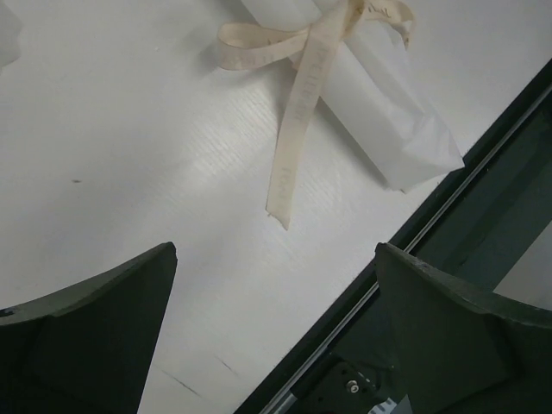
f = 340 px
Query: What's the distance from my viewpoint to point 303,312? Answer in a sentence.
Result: The camera is separated from point 303,312 by 368 millimeters.
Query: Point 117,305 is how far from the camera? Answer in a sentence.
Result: In this image, the depth of point 117,305 is roughly 97 millimeters.
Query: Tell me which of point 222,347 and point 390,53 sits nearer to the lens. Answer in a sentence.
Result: When point 222,347 and point 390,53 are compared by distance to the camera, the closer is point 390,53.
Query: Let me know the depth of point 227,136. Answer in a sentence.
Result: Measured from the camera, point 227,136 is 319 millimeters away.
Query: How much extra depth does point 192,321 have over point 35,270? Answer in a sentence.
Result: Seen from the camera, point 192,321 lies further off than point 35,270 by about 46 millimeters.
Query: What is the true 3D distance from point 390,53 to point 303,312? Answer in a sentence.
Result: A straight line from point 390,53 to point 303,312 would be 270 millimeters long.
